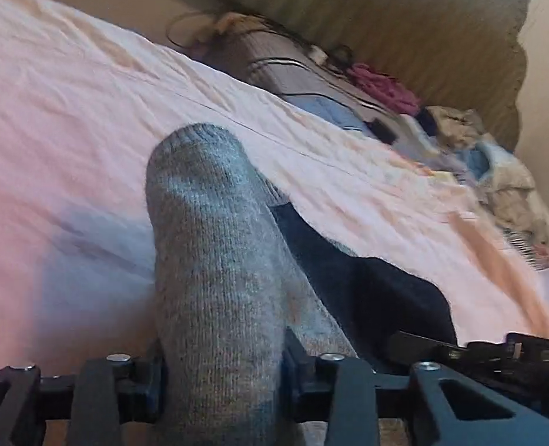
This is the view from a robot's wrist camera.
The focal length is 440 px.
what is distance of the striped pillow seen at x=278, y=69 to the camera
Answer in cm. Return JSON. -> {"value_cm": 95.1}
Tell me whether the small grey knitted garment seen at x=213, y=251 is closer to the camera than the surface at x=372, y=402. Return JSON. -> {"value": false}
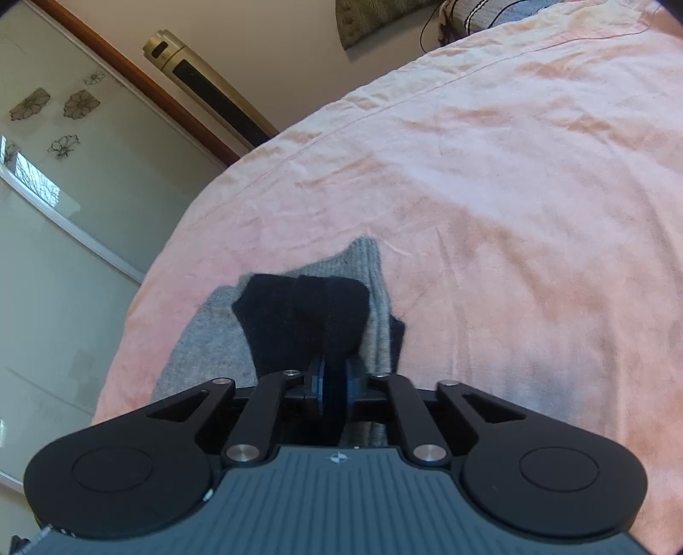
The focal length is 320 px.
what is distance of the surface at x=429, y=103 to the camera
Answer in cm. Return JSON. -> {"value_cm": 28.4}
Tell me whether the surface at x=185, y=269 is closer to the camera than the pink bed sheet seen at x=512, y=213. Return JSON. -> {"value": false}
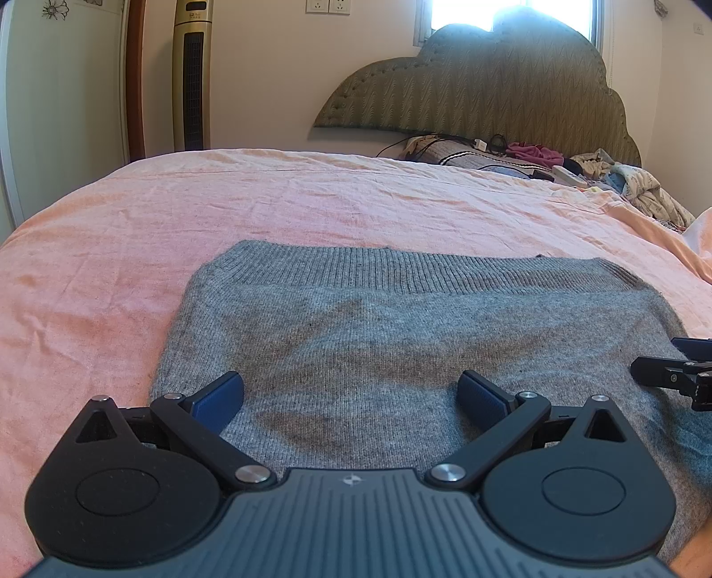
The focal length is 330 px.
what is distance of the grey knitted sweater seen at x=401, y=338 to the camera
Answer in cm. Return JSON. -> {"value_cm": 16.1}
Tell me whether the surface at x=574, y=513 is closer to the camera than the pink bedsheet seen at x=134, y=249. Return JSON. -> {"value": true}
